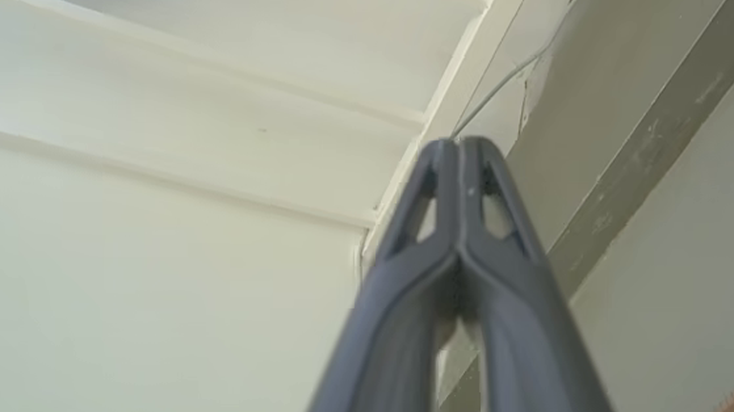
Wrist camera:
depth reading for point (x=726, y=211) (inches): 25.5
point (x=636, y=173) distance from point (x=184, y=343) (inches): 26.0
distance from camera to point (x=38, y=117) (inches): 36.4
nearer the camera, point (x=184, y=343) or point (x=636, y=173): point (x=636, y=173)
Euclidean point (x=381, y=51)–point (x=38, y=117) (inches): 20.1
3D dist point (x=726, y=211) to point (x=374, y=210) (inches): 20.2
